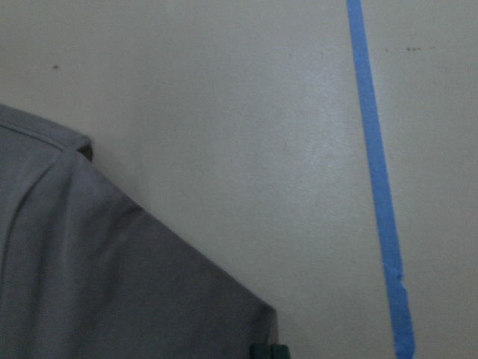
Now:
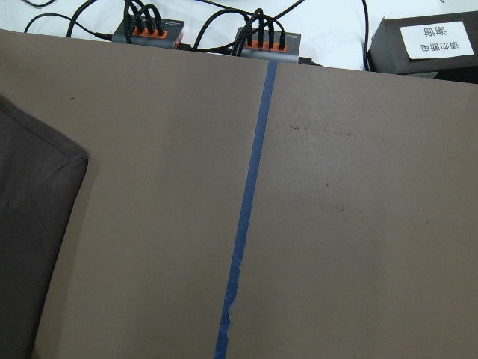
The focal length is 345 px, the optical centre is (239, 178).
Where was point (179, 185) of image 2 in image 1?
[255, 162]
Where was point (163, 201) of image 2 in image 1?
[233, 193]
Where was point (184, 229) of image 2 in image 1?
[281, 233]
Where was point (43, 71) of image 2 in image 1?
[7, 38]
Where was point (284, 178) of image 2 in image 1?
[426, 123]
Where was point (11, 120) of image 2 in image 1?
out of view
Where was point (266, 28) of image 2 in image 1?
out of view
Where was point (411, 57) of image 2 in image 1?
out of view
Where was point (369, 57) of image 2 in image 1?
out of view
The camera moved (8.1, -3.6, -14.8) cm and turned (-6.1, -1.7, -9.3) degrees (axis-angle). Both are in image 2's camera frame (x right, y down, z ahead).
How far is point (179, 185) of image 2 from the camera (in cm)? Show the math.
Match in image 1: (255, 162)
Lens distortion: small
With the camera's turn undone = (255, 162) rotated by (6.1, 1.7, 9.3) degrees = (271, 129)
Shift in x = 271 − 179 = 92 px
Pixels from centre = 271 − 239 = 32 px
Depth = (focal length × move right − pixels from centre × move ahead) ÷ shift = (345 × 8.1 − 32 × (-14.8)) ÷ 92 = (2794.5 − (-473.6)) ÷ 92 = 3268.1 ÷ 92 = 35.5 cm
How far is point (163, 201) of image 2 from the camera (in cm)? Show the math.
Match in image 1: (233, 193)
Lens distortion: small
With the camera's turn undone = (233, 193) rotated by (6.1, 1.7, 9.3) degrees = (244, 156)
Shift in x = 244 − 163 = 81 px
Pixels from centre = 244 − 239 = 5 px
Depth = (focal length × move right − pixels from centre × move ahead) ÷ shift = (345 × 8.1 − 5 × (-14.8)) ÷ 81 = (2794.5 − (-74)) ÷ 81 = 2868.5 ÷ 81 = 35.4 cm
